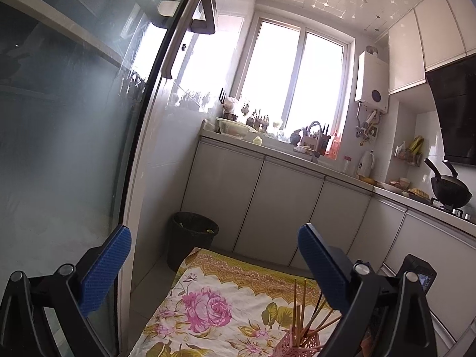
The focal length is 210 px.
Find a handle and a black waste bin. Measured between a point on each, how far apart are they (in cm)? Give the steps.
Handle: pixel (207, 26), depth ≈ 29.5 cm
Black waste bin: pixel (185, 230), depth ≈ 95.8 cm
Offset in the image plane ≈ 55.7 cm
Depth offset = 95.8 − 29.5 = 66.3 cm
Total distance = √(offset in the image plane² + depth offset²) = √(55.7² + 66.3²) = 86.6 cm
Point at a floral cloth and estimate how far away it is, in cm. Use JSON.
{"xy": [224, 316], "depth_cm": 45.8}
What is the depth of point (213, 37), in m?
0.85
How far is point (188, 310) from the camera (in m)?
0.45
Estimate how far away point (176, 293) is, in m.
0.50
